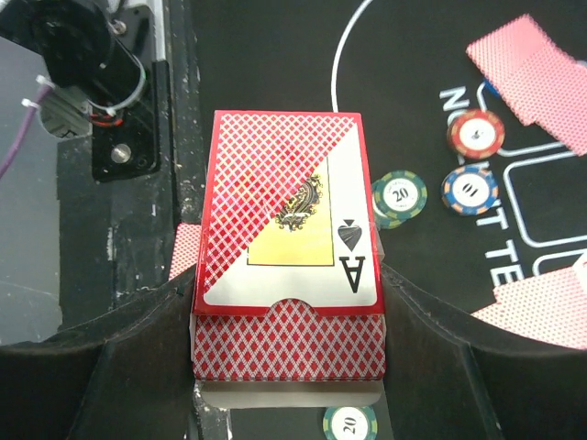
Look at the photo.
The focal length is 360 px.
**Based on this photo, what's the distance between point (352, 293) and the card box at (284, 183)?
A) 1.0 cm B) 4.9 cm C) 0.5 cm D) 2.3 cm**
B)

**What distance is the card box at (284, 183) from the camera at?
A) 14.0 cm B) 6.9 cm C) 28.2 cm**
A)

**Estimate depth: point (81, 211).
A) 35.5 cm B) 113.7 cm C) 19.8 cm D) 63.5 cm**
A)

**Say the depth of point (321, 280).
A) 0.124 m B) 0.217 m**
A)

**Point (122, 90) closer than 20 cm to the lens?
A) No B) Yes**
A)

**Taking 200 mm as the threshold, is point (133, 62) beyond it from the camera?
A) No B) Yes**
B)

